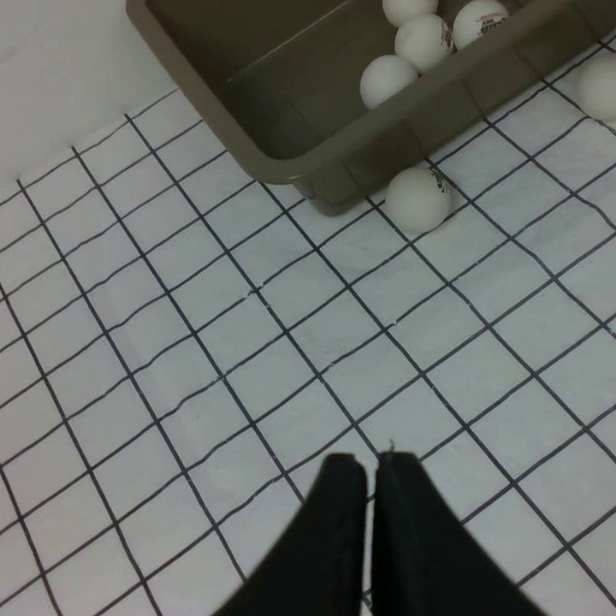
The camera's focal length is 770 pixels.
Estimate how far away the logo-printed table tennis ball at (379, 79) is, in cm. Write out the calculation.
Actual size ≈ 3.7 cm
Edge pixels: (360, 93), (408, 60)
Size in pixels = sqrt((408 - 360)^2 + (93 - 60)^2) = 58 px
Distance from the camera = focal length * actual size / size in pixels = 770 * 3.7 / 58 = 49.1 cm
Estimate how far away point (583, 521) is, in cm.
37.9
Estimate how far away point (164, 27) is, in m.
0.526
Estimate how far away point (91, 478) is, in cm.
45.4
